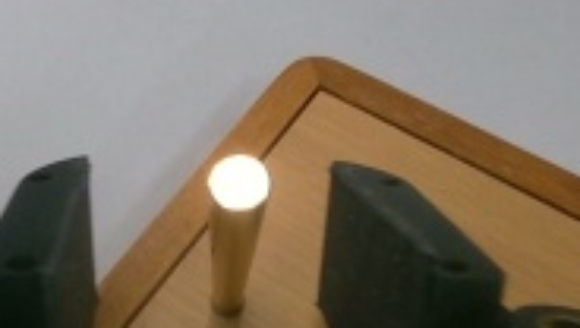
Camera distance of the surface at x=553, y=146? Somewhere near 7.0 in.
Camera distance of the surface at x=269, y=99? Somewhere near 5.8 in.
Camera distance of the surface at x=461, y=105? Somewhere near 7.2 in.
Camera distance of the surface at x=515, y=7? Somewhere near 8.1 in.
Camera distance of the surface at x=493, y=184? Somewhere near 5.6 in.
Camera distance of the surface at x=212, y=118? Somewhere near 6.7 in.
